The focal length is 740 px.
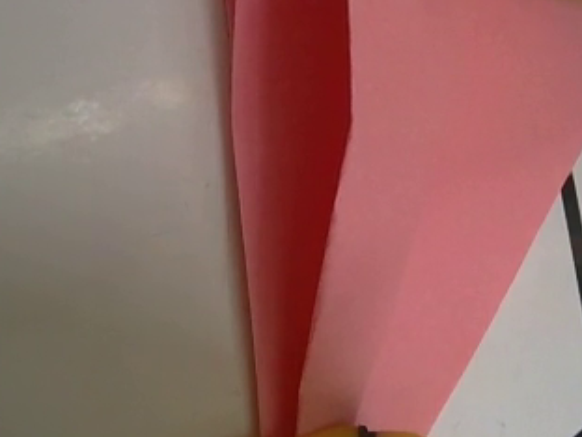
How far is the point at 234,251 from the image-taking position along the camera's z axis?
86 millimetres

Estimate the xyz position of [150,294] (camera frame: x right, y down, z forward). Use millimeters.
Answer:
(-15, 8, 81)

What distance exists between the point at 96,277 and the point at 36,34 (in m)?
0.025

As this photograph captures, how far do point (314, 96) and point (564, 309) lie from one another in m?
0.061

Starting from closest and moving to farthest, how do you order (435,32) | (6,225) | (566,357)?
(6,225), (435,32), (566,357)

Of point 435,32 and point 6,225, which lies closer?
point 6,225

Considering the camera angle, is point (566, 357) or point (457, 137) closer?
point (457, 137)

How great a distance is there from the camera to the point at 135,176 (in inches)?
3.12

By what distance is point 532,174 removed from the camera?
0.112 meters

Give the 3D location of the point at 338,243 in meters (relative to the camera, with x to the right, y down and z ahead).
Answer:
(0.006, 0.003, 0.091)

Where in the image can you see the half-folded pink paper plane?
(416, 176)

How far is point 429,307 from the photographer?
0.102m

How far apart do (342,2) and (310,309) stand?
3.7 cm

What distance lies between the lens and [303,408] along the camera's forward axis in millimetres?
91

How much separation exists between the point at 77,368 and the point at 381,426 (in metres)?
0.042

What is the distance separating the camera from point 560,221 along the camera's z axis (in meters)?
0.119

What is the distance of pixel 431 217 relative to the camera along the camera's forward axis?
0.331 ft

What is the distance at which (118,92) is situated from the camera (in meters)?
0.078
